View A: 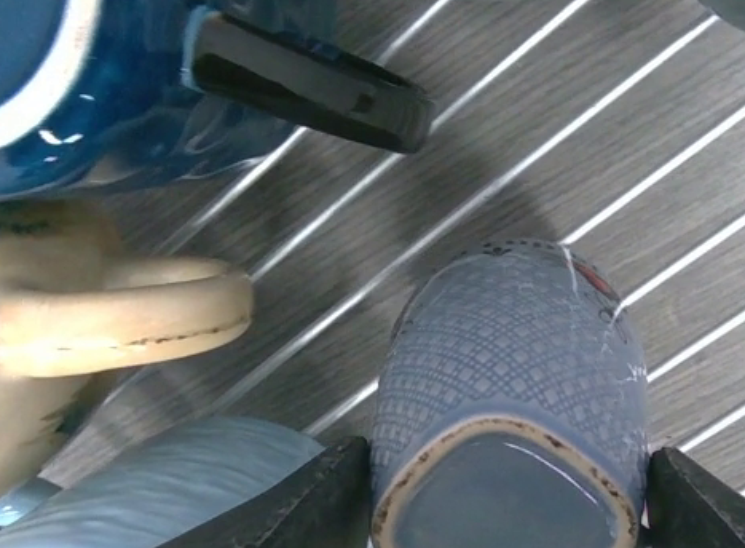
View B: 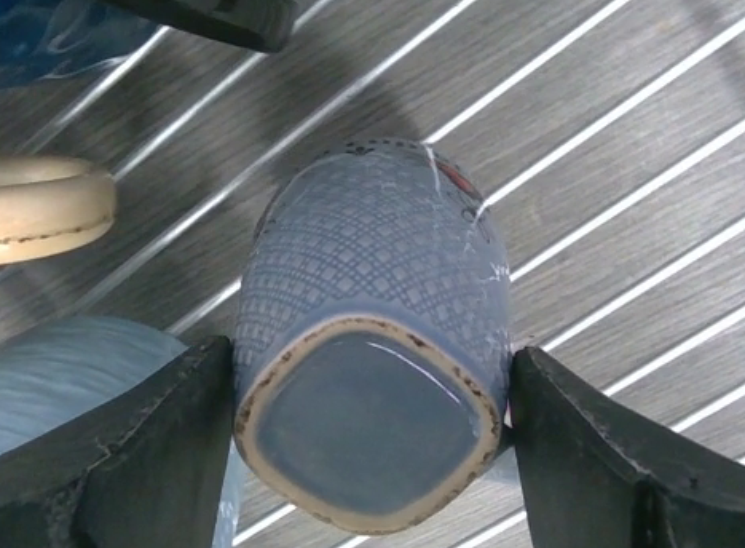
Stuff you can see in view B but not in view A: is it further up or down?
down
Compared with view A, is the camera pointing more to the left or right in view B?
right
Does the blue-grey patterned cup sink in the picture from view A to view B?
no
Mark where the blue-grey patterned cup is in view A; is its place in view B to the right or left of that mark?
left
